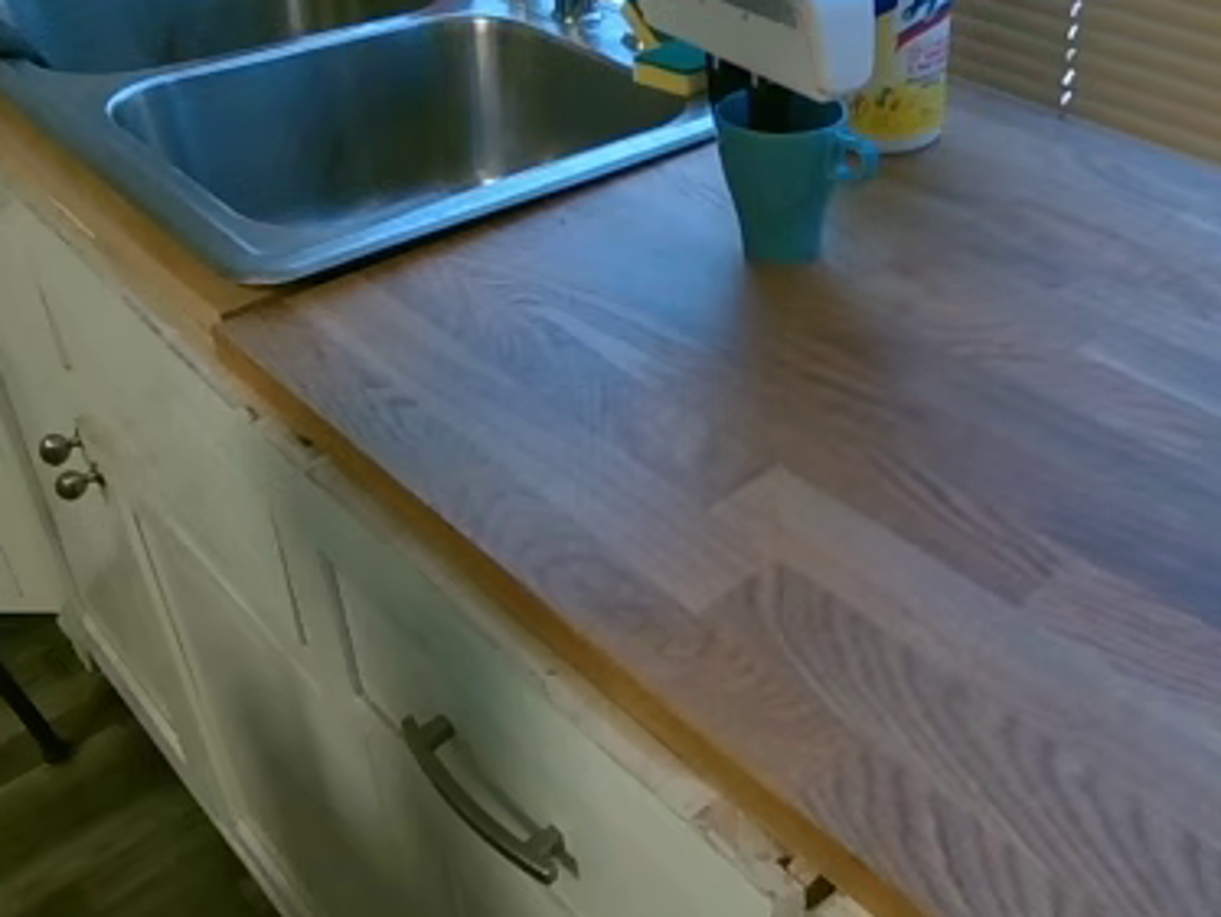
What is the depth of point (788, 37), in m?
0.74
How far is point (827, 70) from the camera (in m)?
0.72
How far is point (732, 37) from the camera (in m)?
0.79
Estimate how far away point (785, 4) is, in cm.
73.9
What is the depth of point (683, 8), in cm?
82.0
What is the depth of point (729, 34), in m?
0.79
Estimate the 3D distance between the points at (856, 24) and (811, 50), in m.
0.03
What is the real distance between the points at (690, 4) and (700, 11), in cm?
1.1
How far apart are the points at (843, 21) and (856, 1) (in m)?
0.01
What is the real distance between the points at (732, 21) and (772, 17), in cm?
4.1
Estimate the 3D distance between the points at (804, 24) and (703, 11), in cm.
10.4
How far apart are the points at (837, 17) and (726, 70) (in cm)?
12.4
